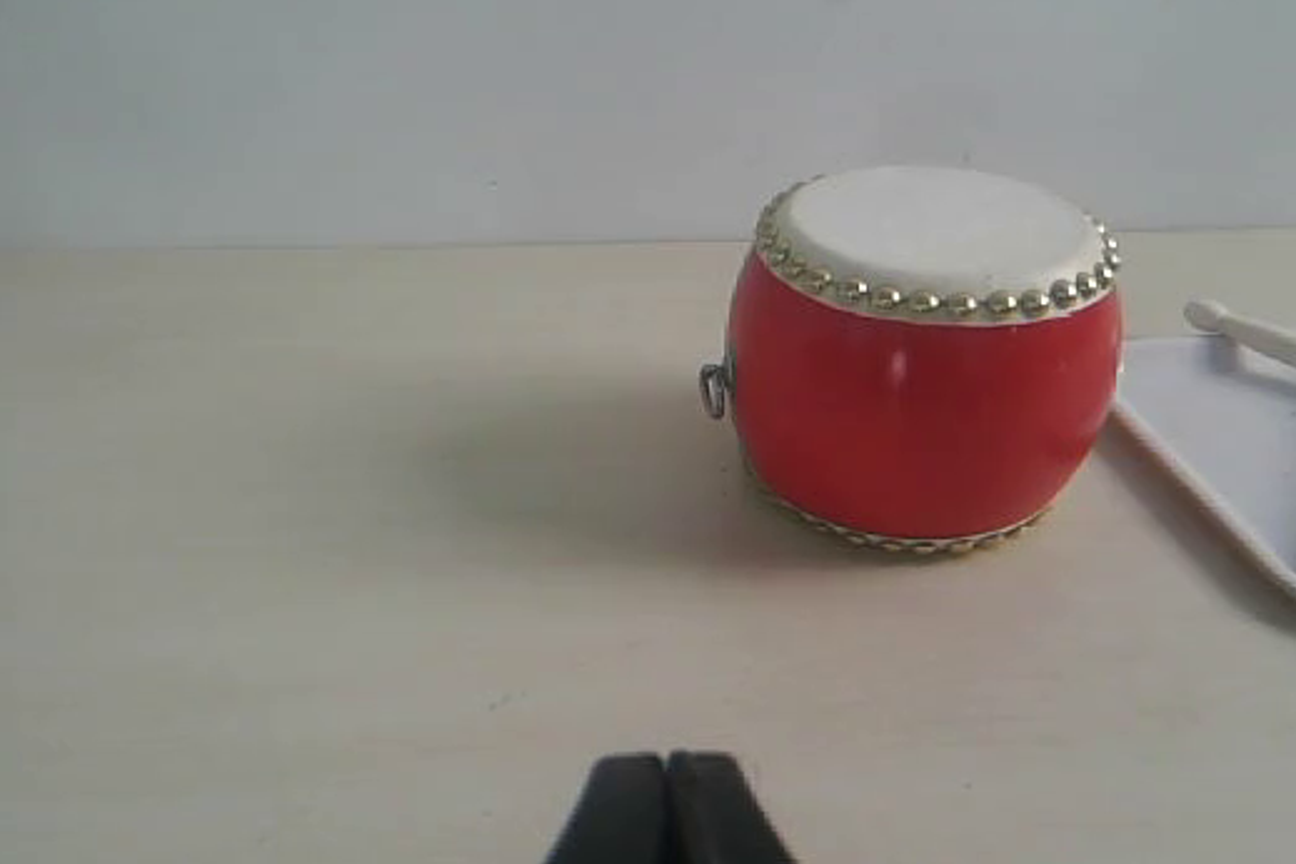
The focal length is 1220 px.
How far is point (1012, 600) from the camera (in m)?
0.42
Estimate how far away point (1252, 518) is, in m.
0.46
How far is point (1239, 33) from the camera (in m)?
0.63
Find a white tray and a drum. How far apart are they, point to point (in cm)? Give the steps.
White tray: at (1274, 448), depth ≈ 49.7 cm
Drum: at (915, 378), depth ≈ 38.7 cm
Gap across the image ≈ 16.8 cm
Depth gap = 49.7 - 38.7 = 11.0 cm
Straight-line distance = √(gap across the image² + depth gap²) = √(16.8² + 11.0²) = 20.1 cm
